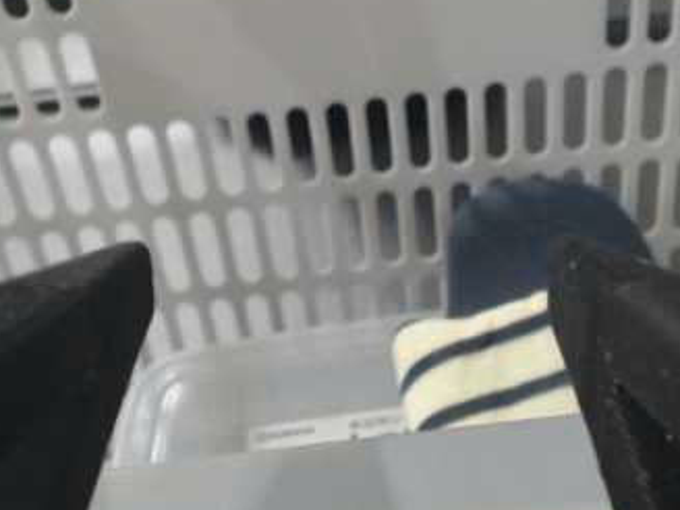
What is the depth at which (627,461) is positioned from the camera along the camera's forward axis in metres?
0.131

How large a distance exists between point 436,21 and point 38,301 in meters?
0.281

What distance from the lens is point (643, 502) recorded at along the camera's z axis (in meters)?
0.127

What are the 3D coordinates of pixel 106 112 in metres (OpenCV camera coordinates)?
(-0.069, -0.042, 0.398)

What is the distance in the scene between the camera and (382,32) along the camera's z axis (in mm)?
390

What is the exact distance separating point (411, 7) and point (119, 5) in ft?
0.273

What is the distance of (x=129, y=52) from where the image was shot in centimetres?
38.8

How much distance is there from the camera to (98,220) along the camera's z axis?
1.390 ft

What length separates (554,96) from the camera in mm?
402

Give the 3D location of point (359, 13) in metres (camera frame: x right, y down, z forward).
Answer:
(0.006, -0.069, 0.386)

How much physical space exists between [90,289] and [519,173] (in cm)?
30.5

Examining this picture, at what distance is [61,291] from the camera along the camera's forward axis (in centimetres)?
12.7

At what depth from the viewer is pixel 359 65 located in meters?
0.397

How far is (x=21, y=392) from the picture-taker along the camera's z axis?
112mm

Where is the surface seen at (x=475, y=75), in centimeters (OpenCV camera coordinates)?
(4.0, -5.3, 40.0)
